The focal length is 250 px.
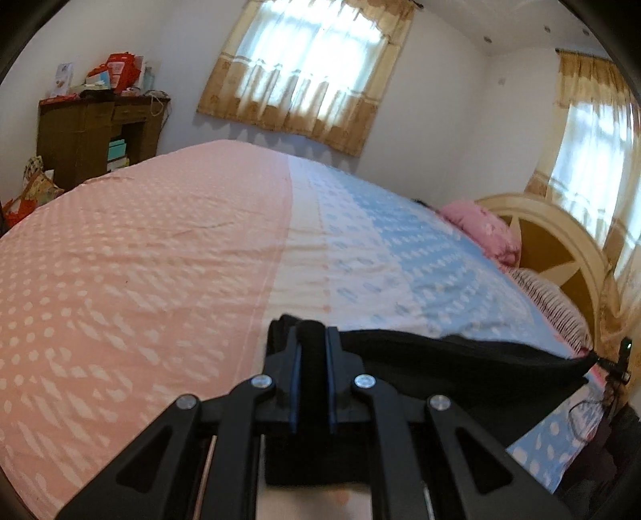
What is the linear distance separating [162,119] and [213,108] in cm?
49.5

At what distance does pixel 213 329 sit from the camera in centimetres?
17.3

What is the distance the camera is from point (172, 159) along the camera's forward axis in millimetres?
533

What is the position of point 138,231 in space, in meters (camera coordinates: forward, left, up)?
(0.230, 0.202, 0.049)

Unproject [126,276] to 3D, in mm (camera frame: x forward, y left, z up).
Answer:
(170, 164, -3)

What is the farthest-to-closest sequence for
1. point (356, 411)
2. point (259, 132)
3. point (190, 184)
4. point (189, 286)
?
point (259, 132)
point (190, 184)
point (189, 286)
point (356, 411)

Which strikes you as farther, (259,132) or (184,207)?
(259,132)

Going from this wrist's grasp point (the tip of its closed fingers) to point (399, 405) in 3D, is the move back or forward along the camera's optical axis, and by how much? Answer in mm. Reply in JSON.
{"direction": "back", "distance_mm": 66}

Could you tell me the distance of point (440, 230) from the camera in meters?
1.003

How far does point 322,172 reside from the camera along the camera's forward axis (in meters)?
1.061

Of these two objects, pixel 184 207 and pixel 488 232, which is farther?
pixel 488 232

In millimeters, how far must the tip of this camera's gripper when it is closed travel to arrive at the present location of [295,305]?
117

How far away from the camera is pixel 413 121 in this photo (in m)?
1.837

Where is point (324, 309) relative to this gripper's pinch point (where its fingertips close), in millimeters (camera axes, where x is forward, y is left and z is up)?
(130, -13, -4)

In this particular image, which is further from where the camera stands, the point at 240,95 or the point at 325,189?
the point at 240,95

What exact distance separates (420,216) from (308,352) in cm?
113.7

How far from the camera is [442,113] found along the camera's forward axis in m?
1.768

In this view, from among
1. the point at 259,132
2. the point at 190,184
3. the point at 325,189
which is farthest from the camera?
the point at 259,132

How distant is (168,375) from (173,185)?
38.5cm

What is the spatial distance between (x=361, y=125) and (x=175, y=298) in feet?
7.170

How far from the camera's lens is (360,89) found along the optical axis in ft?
5.431

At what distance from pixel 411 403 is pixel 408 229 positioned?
28.73 inches

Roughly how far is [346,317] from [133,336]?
20.8 centimetres

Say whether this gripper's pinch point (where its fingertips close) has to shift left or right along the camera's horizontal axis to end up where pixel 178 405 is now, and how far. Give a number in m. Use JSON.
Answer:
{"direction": "left", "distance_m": 0.043}

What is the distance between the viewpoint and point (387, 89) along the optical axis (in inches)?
65.77

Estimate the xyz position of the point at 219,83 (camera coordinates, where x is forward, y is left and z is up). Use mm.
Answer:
(1500, 783, 1604)

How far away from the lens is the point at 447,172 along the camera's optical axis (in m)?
2.081
